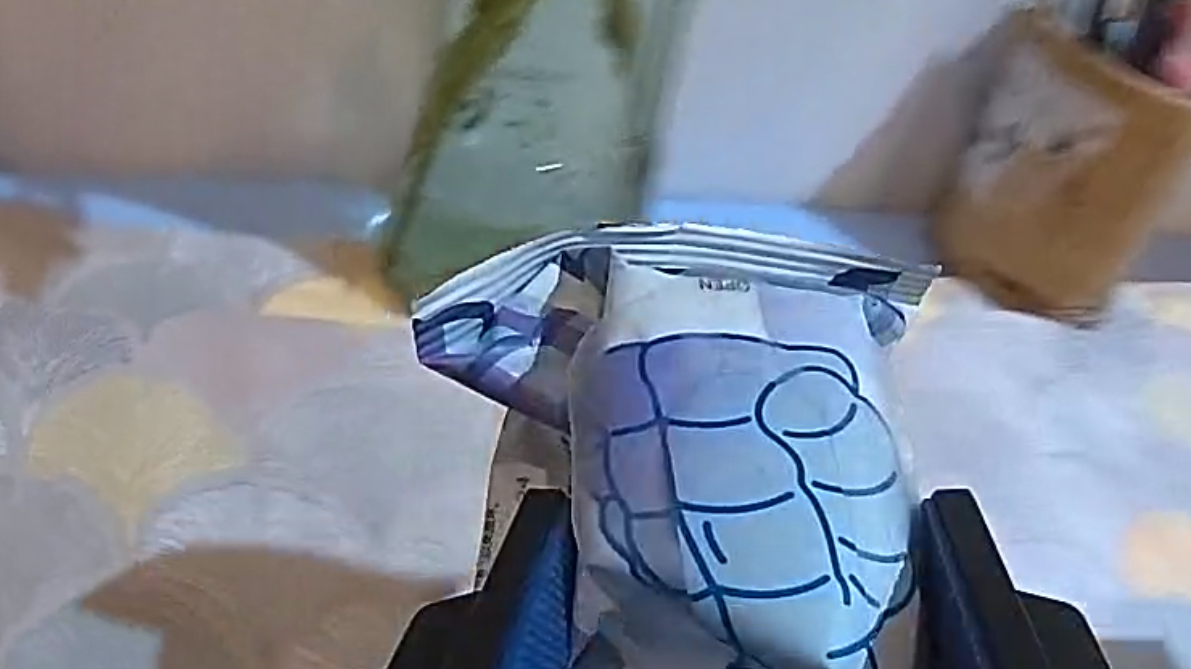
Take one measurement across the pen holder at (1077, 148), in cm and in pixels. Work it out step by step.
Real size ≈ 8.8 cm
Edge pixels: (975, 130), (1154, 225)
Apparent size = √((1154 − 975)² + (225 − 130)²) = 203 px
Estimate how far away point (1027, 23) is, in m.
0.402
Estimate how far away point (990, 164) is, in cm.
41.5
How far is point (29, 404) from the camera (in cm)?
21.0
